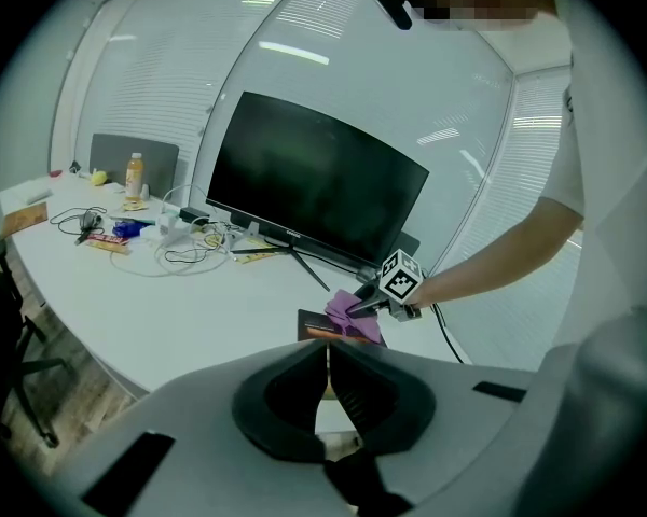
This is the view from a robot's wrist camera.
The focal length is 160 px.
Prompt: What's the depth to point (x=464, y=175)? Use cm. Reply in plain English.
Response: Point (x=464, y=175) appears at a camera distance of 58.5 cm.

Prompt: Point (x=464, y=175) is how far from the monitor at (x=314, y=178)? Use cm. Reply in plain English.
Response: In the real scene, the monitor at (x=314, y=178) and point (x=464, y=175) are separated by 74.5 cm, point to point.

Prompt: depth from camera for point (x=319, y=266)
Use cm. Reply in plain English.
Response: The camera is separated from point (x=319, y=266) by 62.7 cm.

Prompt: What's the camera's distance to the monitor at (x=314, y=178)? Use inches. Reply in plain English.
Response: From the lens, the monitor at (x=314, y=178) is about 16.8 in away.

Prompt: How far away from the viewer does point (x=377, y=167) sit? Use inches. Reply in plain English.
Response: In this image, the depth of point (x=377, y=167) is roughly 16.3 in.

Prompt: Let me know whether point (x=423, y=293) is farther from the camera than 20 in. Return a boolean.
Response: False

